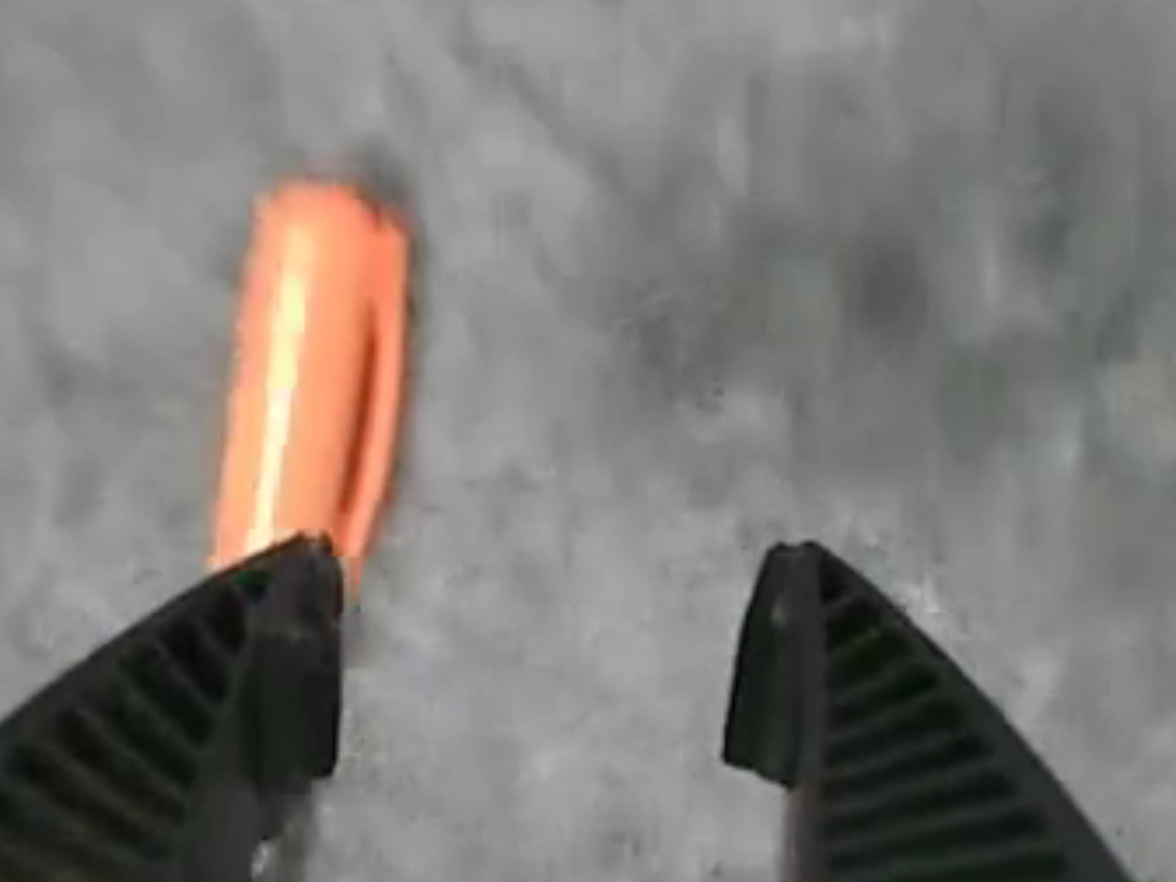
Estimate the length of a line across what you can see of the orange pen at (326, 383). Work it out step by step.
Physical size ≈ 1.8 cm
Edges: (229, 371), (402, 394)
Size in the image = √((402 - 229)² + (394 - 371)²) = 175 px
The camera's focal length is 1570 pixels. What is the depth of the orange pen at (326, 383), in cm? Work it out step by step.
Depth = focal length · physical size / size in the image = 1570 · 1.8 / 175 = 16.1 cm
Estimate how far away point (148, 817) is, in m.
0.099
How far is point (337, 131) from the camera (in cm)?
15.9
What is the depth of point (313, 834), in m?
0.170
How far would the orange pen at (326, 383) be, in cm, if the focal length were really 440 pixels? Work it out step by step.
Depth = focal length · physical size / size in the image = 440 · 1.8 / 175 = 4.5 cm
